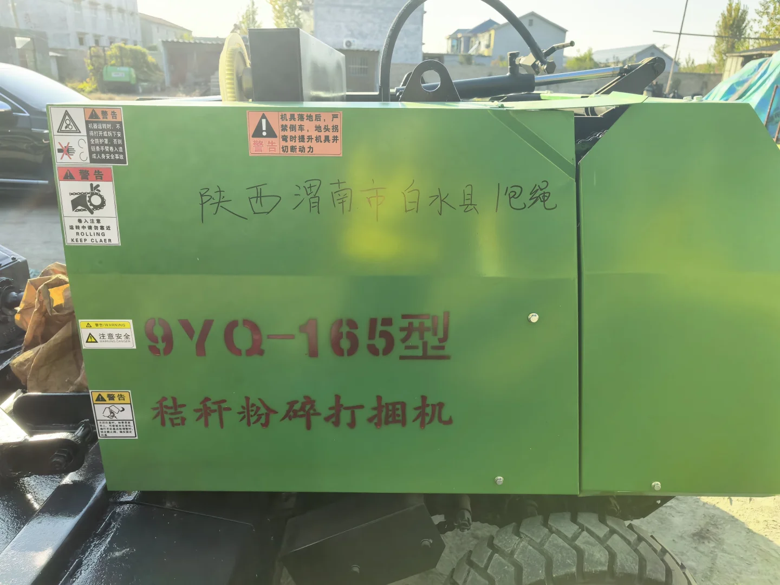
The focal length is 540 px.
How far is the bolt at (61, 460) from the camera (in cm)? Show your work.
Opposite edges: (62, 448), (62, 473)
Actual size ≈ 4.7 cm
Size in the image = 473 - 448 = 25 px
Depth = focal length · actual size / size in the image = 540 · 4.7 / 25 = 101.5 cm
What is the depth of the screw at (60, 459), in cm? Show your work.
Opposite edges: (61, 448), (61, 473)
Actual size ≈ 4.7 cm
Size in the image = 473 - 448 = 25 px
Depth = focal length · actual size / size in the image = 540 · 4.7 / 25 = 101.5 cm
